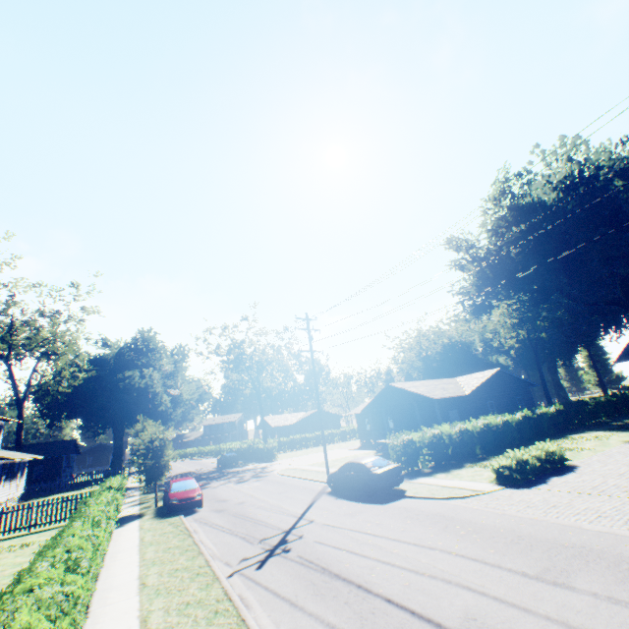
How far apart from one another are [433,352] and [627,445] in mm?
47453

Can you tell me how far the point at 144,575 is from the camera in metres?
9.70

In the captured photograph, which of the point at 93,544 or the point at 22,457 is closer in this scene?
the point at 93,544

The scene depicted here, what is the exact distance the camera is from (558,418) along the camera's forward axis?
29328mm

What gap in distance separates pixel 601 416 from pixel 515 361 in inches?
1641

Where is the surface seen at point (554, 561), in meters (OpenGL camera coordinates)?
(5.59, -5.75, -7.32)

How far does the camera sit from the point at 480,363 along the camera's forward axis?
64.0m

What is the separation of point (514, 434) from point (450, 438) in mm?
7300

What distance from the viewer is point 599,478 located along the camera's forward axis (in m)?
13.3

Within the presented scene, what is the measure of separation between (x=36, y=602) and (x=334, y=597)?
5.68m

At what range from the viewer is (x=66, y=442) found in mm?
47438

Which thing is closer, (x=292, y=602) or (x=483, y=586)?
(x=483, y=586)

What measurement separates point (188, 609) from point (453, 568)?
21.0 ft

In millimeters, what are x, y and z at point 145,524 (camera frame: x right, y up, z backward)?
(-8701, -10831, -16234)

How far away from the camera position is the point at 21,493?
35.8 metres

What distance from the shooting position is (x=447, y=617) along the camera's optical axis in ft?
19.5

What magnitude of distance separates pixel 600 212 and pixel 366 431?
38534 mm

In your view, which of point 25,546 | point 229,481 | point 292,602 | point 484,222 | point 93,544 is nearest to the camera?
point 292,602

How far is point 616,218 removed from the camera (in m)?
35.8

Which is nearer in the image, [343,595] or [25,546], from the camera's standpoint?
[343,595]

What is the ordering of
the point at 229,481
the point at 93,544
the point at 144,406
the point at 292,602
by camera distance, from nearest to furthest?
the point at 292,602 < the point at 93,544 < the point at 229,481 < the point at 144,406

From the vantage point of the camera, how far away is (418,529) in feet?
34.4

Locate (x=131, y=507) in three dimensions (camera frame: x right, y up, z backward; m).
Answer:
(-12.61, -13.29, -21.64)
